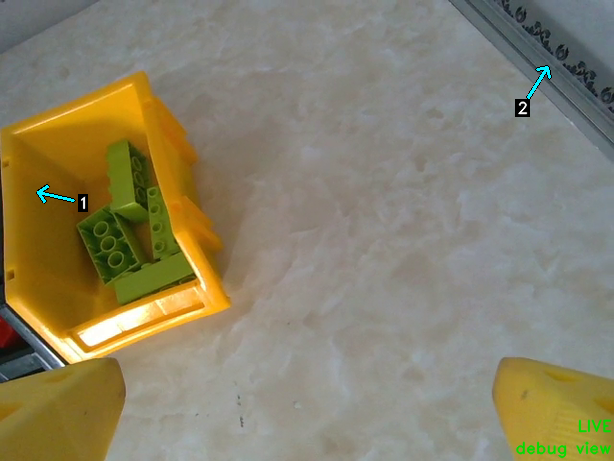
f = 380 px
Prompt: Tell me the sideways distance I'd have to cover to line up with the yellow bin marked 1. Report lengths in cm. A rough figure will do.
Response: 20 cm to the left

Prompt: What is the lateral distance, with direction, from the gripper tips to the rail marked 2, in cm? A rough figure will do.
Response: 22 cm to the right

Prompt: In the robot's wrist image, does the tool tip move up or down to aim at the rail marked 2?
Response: Up

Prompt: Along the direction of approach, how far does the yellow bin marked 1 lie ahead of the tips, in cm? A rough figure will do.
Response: Roughly 20 cm

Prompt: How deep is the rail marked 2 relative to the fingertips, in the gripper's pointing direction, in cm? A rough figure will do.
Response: Roughly 31 cm

